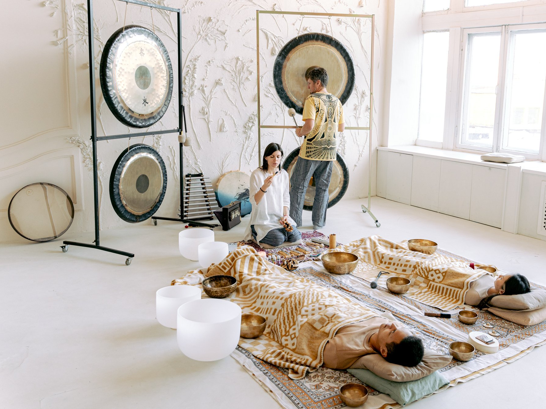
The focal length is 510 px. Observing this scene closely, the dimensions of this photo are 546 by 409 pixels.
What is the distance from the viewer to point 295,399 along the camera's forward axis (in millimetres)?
2035

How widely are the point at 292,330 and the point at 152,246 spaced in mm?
1986

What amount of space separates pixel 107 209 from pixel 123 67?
142cm

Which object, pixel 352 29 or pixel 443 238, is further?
pixel 352 29

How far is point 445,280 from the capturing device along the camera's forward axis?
3.04 metres

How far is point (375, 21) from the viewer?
18.3 feet

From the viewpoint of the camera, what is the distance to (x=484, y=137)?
525cm

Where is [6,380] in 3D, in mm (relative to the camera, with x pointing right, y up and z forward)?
(-1123, -746, 2198)

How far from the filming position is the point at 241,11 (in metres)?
4.87

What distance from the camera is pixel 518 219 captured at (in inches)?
174

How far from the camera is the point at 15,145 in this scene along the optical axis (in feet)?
13.4

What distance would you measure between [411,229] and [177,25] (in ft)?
8.92

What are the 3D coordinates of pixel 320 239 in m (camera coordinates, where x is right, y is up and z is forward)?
(0.39, -0.28, 4.17)

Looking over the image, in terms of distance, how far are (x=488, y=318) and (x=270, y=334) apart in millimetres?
1195

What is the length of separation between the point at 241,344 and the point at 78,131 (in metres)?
2.66

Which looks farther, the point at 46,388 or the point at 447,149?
the point at 447,149

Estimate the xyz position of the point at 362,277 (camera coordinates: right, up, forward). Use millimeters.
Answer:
(571, -469, 3273)

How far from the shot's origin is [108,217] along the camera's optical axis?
4594 millimetres

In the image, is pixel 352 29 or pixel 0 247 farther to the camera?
pixel 352 29

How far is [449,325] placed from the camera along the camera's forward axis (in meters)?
2.65

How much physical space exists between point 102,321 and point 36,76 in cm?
230

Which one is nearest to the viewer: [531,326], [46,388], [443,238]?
[46,388]

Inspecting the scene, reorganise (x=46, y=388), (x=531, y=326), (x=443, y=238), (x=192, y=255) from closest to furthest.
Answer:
(x=46, y=388) < (x=531, y=326) < (x=192, y=255) < (x=443, y=238)
